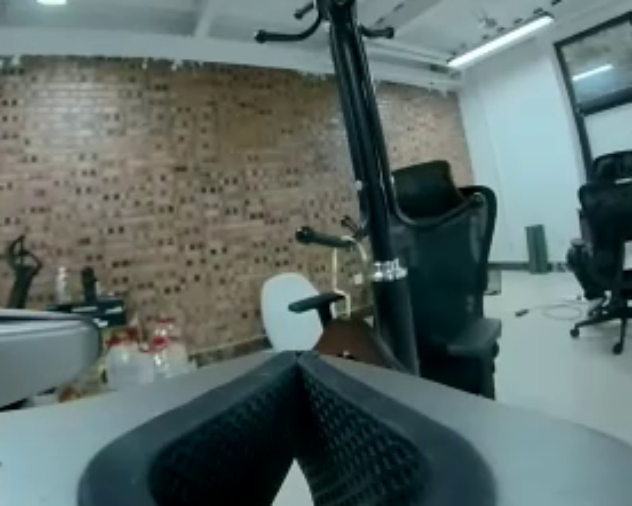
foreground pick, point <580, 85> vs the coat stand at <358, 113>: the coat stand at <358, 113>
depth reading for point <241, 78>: 4.87 m
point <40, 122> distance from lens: 3.43 m
